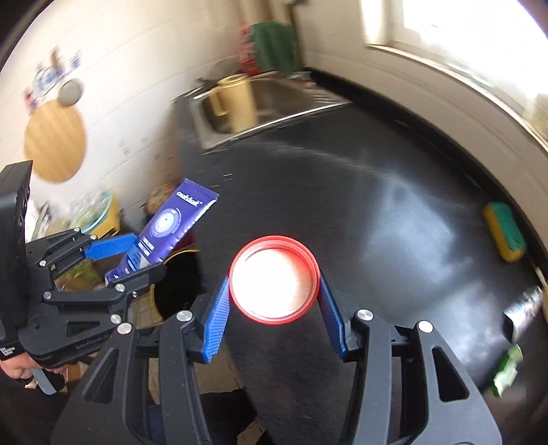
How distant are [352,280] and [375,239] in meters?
0.07

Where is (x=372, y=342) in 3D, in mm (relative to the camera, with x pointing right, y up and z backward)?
(32, -40, -57)

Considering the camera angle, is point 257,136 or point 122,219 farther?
point 122,219

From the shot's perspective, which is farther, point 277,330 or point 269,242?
point 277,330

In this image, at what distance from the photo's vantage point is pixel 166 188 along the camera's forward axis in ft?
3.50

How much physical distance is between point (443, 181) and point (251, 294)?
0.38 m

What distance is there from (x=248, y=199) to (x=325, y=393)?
291mm

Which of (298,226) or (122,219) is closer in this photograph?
(298,226)

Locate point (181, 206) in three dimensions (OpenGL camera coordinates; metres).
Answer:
(-0.091, 0.018, -0.187)

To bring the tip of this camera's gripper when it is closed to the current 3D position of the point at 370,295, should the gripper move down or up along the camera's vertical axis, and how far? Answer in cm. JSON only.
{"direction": "down", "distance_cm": 4.7}

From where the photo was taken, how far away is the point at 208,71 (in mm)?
790

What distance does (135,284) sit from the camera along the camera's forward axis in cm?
12.8

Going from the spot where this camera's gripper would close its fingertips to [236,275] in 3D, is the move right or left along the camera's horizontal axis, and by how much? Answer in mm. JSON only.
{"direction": "left", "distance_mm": 23}

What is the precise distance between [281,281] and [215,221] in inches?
8.95

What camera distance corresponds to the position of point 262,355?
200 millimetres

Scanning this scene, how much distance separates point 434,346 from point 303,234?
0.763 feet

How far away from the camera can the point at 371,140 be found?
374mm

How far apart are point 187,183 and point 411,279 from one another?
283 mm

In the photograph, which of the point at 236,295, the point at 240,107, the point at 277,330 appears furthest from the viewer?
the point at 240,107

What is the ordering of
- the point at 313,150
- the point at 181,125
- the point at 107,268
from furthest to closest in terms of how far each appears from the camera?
1. the point at 107,268
2. the point at 181,125
3. the point at 313,150

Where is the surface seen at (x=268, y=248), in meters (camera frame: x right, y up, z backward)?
(-0.004, -0.014, -0.122)

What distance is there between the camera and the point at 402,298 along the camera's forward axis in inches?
8.11

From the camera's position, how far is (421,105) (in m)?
0.33

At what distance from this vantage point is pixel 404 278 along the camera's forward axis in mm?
219

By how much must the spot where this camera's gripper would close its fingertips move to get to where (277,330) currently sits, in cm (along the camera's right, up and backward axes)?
(0.0, -8.2, -8.5)

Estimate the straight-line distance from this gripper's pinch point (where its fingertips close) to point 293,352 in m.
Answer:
0.12

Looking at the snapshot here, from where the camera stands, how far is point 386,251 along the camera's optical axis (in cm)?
24.4
